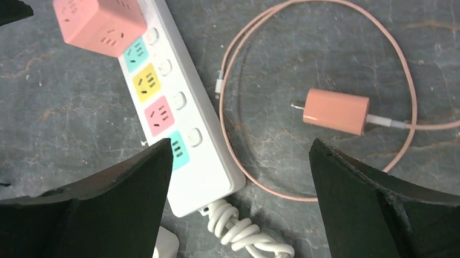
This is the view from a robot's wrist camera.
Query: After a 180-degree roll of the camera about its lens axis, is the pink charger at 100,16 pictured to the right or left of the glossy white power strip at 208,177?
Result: right
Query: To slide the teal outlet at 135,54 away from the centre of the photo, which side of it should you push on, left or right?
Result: right
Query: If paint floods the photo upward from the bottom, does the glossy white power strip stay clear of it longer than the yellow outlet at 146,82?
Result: no
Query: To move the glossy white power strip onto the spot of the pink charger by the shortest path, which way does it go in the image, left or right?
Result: left
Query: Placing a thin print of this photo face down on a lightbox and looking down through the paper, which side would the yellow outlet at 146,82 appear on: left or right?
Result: right
